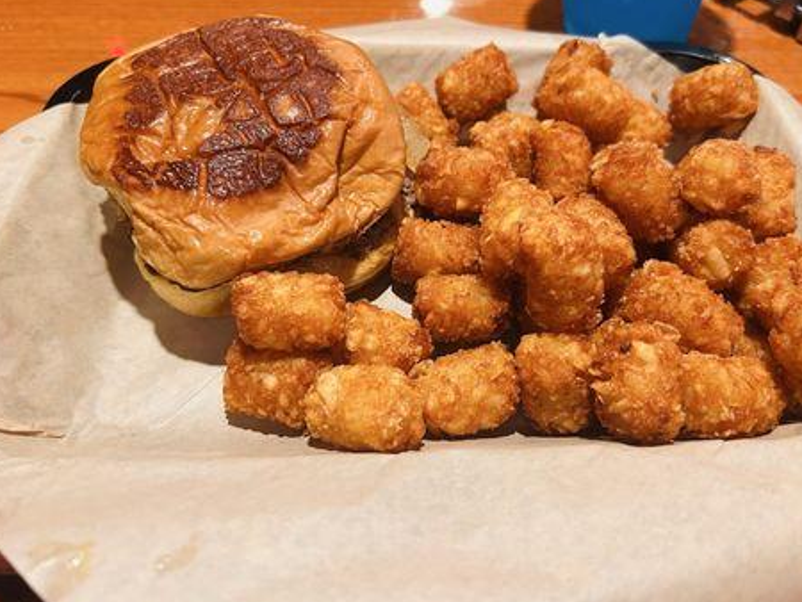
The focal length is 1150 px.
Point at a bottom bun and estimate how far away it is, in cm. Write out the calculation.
Position in the image: (327, 262)
Endpoints: (159, 298), (394, 244)
Apparent size = √((394 - 159)² + (298 - 244)²) = 241 px
Real size ≈ 8.3 cm
Distance from the camera = focal length × real size / apparent size = 1150 × 8.3 / 241 = 39.6 cm
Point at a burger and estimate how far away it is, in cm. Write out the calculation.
Position in the image: (248, 155)
Endpoints: (81, 138), (401, 173)
Apparent size = √((401 - 81)² + (173 - 138)²) = 322 px
Real size ≈ 10.5 cm
Distance from the camera = focal length × real size / apparent size = 1150 × 10.5 / 322 = 37.5 cm
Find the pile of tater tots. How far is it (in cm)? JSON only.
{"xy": [572, 280], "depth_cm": 35.5}
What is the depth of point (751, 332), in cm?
39.2
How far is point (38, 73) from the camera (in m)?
0.513
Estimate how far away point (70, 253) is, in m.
0.405
